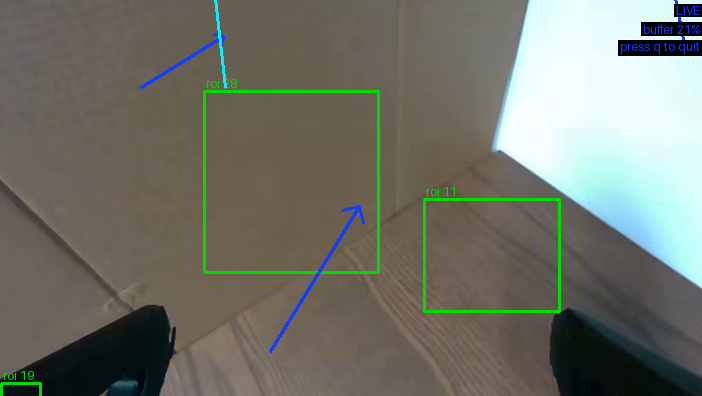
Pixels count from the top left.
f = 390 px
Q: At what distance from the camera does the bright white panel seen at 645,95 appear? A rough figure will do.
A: 0.45 meters or so.
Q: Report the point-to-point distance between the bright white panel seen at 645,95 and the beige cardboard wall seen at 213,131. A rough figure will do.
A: approx 0.49 meters
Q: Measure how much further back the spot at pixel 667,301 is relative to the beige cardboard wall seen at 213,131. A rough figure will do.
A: Around 0.14 meters, I think.
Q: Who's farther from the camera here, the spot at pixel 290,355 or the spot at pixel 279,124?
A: The spot at pixel 290,355 is the farther one.
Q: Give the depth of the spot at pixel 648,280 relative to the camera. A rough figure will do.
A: Around 0.52 meters.
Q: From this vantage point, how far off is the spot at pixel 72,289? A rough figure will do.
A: It's roughly 0.38 meters from the lens.
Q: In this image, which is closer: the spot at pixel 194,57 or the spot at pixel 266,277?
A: Going with the spot at pixel 194,57.
